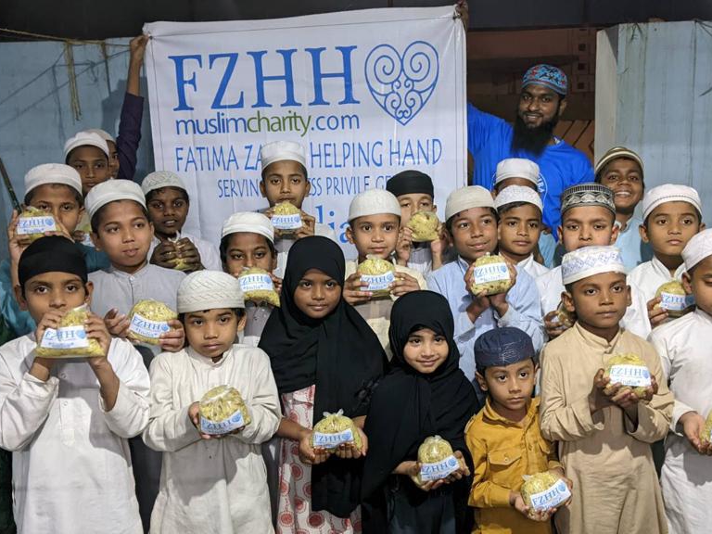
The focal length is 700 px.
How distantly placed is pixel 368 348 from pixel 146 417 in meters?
1.11

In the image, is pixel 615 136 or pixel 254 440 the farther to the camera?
pixel 615 136

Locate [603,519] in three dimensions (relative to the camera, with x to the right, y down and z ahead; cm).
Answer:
(112, 114, 316)

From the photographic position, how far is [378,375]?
353cm

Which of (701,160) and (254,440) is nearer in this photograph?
(254,440)

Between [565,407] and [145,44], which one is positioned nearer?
[565,407]

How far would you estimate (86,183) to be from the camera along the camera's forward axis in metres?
5.02

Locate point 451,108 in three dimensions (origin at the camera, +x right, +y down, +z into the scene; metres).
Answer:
(0.77, -1.28, 5.68)

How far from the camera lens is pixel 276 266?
441 centimetres

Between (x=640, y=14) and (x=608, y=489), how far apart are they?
4895mm

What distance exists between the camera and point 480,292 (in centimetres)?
348

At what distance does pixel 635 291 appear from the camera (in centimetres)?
379

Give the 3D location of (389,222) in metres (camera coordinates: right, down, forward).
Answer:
(0.20, -0.26, 4.09)

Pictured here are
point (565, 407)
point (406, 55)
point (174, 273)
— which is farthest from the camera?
point (406, 55)

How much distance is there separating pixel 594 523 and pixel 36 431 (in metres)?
2.53

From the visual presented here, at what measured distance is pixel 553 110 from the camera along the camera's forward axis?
5.18 m

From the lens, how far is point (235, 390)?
298 centimetres

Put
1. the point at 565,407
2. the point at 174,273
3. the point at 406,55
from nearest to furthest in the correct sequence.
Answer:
the point at 565,407 → the point at 174,273 → the point at 406,55

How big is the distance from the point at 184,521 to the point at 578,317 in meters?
2.04

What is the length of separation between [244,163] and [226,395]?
132 inches

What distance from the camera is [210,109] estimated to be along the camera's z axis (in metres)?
5.88

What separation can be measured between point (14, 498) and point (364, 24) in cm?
422

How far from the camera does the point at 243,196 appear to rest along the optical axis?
19.7 feet
